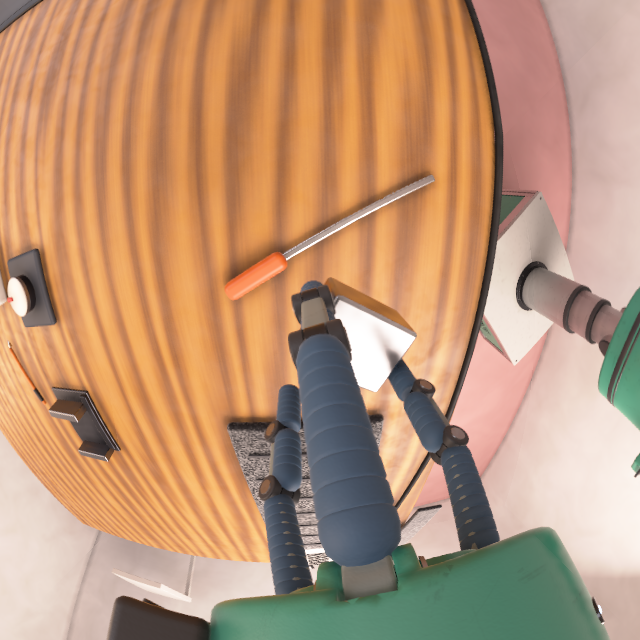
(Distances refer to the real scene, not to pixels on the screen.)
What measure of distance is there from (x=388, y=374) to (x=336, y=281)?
6.9cm

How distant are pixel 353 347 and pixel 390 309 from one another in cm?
4.5

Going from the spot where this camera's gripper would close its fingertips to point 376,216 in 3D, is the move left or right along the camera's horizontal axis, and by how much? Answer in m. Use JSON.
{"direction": "right", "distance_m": 0.055}

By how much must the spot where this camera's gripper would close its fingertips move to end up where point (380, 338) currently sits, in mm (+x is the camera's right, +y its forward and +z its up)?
(27, -15, 16)

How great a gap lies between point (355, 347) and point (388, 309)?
41 mm

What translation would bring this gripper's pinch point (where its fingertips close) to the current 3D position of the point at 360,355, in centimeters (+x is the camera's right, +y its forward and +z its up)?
(1.5, -1.1, 0.5)

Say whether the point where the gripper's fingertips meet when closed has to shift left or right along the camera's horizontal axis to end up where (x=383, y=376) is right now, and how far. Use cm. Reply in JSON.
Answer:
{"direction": "right", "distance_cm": 3.2}

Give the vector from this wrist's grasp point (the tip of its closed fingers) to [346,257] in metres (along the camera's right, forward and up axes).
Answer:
(0.021, 0.137, 0.099)

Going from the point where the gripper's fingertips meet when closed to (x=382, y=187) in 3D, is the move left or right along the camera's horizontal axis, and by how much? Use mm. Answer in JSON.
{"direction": "right", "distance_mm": 61}

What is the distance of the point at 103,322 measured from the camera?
0.32 metres

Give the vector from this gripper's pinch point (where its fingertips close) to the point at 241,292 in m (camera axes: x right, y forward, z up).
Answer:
(-0.098, 0.124, 0.058)

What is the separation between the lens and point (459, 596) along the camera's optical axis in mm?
21

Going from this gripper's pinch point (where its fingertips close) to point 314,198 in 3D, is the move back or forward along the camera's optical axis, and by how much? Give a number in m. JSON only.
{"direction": "forward", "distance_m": 0.107}

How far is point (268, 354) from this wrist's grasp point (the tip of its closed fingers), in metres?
0.20

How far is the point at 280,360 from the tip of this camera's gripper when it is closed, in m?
0.20

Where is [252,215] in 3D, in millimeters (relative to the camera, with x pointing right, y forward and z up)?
(-75, 282, 116)

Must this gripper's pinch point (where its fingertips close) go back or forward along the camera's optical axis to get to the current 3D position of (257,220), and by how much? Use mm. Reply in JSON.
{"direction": "forward", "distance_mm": 111}

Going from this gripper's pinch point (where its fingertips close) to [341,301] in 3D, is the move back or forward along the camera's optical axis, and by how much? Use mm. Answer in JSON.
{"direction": "back", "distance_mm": 26}

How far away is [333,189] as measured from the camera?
27.8cm

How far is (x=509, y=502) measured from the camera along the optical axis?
1457 mm
